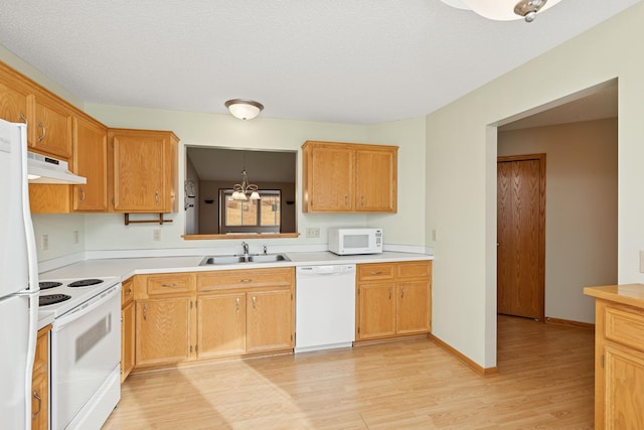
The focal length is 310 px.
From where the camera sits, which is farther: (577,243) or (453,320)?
(577,243)

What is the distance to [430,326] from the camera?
3.24 metres

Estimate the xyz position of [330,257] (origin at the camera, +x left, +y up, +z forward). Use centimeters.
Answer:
(-9, -43, 315)

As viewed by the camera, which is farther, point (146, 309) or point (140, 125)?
point (140, 125)

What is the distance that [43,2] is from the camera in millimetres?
1567

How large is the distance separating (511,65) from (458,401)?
242 centimetres

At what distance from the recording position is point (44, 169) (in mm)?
1459

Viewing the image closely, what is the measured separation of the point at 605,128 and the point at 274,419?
4309 millimetres

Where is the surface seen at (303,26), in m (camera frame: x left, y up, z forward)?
(0.11, 1.07, 1.76)

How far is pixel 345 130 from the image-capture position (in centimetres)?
368

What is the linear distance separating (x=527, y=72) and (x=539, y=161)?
196 centimetres

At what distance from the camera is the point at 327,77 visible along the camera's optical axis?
2396 millimetres

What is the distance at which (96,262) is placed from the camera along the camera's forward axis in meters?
2.83

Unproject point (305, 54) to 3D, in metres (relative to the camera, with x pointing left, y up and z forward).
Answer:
(0.11, 1.06, 2.06)

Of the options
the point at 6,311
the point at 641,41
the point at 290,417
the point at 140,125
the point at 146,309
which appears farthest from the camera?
the point at 140,125

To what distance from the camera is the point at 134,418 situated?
2.00 metres

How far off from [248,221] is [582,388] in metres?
5.81

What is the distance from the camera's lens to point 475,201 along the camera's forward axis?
2.65 meters

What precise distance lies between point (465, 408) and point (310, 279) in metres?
1.52

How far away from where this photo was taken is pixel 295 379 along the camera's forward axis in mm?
2482

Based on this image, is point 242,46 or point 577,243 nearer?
point 242,46

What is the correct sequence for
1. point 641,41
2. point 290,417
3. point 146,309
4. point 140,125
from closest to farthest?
point 641,41 → point 290,417 → point 146,309 → point 140,125

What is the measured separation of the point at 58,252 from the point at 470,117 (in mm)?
3653
